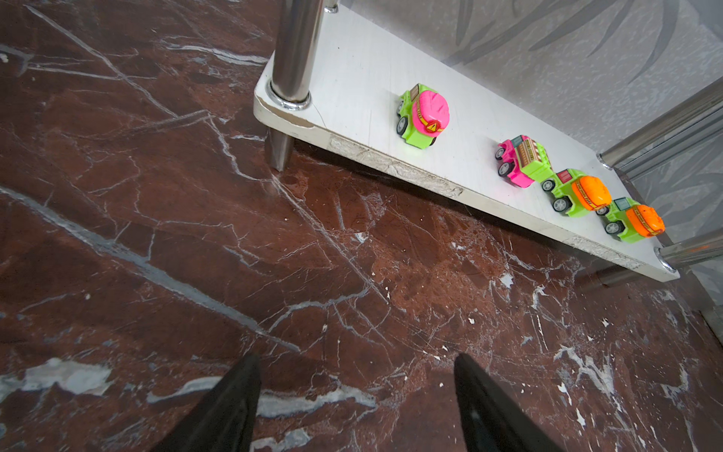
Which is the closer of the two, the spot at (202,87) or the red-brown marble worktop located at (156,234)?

red-brown marble worktop located at (156,234)

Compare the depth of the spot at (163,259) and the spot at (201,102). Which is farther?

spot at (201,102)

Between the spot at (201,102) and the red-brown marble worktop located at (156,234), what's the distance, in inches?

4.9

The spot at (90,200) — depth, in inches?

6.2

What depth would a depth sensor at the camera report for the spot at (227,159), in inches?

8.2

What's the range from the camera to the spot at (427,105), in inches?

7.2

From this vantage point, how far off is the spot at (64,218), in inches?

5.8

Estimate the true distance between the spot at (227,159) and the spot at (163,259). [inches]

3.4

